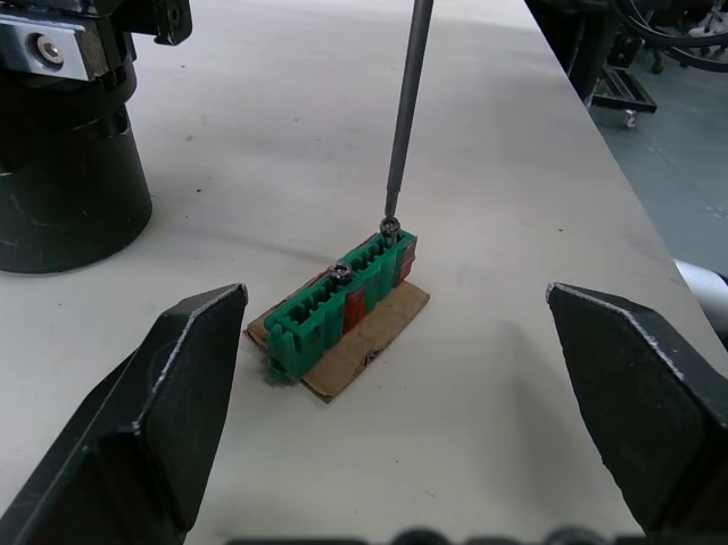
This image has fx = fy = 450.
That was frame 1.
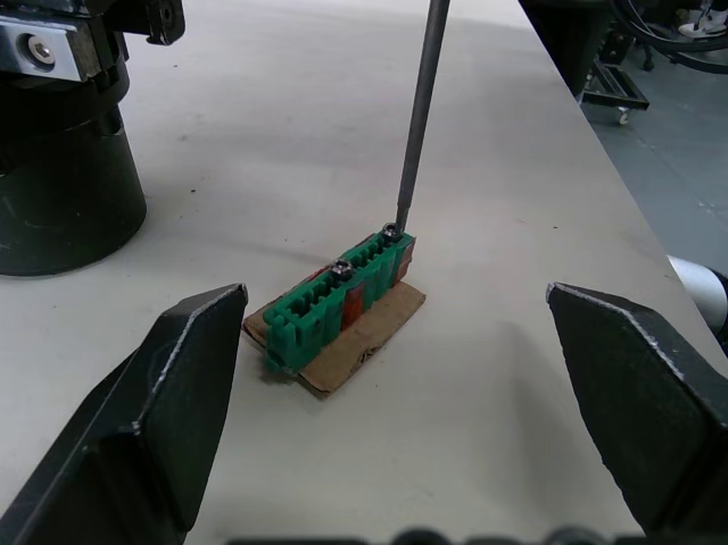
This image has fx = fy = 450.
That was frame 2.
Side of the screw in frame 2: left.
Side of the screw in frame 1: left.
